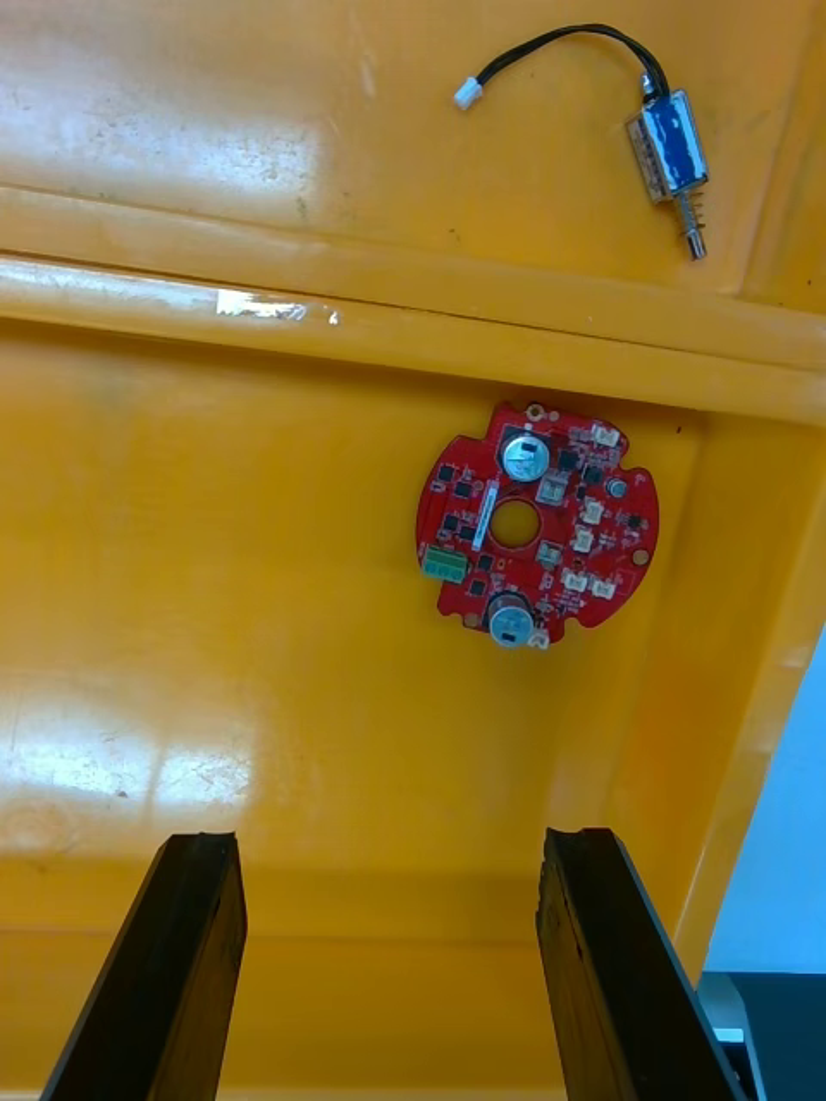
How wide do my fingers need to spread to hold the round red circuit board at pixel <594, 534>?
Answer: Around 92 mm across.
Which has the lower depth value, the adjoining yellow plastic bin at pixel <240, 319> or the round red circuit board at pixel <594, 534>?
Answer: The adjoining yellow plastic bin is closest.
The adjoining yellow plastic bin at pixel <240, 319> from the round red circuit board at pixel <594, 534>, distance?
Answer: Close to 154 mm.
